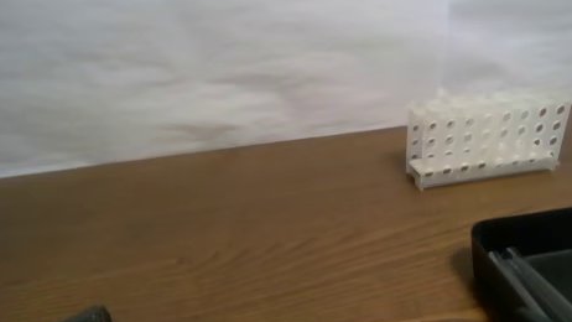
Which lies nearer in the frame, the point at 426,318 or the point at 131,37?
the point at 426,318

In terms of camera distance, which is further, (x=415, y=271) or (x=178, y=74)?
(x=178, y=74)

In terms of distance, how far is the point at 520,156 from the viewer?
472 mm

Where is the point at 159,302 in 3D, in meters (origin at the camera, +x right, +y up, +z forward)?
(-0.110, -0.124, 0.348)

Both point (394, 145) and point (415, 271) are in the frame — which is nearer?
point (415, 271)

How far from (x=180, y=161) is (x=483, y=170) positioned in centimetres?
41.9

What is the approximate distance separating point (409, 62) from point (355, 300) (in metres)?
0.404

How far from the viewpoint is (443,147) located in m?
0.460

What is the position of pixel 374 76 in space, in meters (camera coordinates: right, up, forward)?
(0.135, 0.128, 0.608)

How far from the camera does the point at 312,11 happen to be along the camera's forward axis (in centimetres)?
56.1

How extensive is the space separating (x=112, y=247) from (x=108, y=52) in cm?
27.6

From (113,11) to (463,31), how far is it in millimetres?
489

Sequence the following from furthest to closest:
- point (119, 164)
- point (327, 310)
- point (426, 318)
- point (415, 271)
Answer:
point (119, 164)
point (415, 271)
point (327, 310)
point (426, 318)

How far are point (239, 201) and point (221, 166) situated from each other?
4.19 inches

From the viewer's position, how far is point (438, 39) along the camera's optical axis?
0.591 meters

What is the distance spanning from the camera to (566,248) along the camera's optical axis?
342mm

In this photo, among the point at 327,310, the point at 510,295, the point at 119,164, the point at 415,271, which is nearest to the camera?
the point at 510,295

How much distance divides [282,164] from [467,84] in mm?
322

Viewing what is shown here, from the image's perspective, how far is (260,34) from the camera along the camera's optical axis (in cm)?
56.9

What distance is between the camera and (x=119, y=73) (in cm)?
57.6

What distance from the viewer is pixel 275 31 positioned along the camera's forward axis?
0.569m

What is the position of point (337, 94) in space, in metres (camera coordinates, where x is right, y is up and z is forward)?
(0.079, 0.100, 0.616)

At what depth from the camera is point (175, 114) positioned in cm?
60.8
